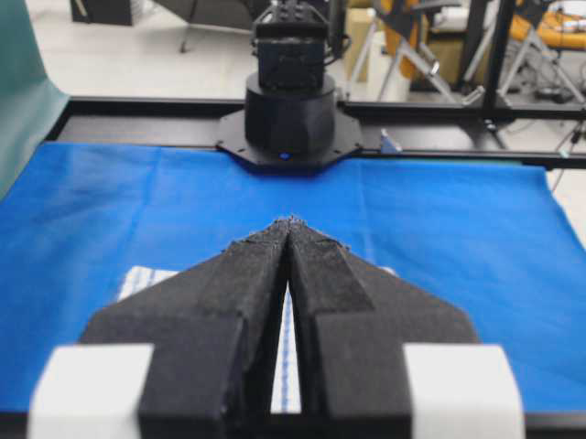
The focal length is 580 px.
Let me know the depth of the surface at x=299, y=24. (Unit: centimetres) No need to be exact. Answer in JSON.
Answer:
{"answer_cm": 74}
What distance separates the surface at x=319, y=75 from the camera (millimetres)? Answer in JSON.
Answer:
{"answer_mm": 770}
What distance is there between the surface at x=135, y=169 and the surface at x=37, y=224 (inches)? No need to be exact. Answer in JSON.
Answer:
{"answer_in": 6}
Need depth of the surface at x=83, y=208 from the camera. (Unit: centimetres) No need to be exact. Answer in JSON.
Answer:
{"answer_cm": 70}
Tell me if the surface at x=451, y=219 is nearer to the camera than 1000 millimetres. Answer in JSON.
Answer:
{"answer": true}
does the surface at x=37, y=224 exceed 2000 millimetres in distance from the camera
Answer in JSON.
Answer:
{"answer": false}
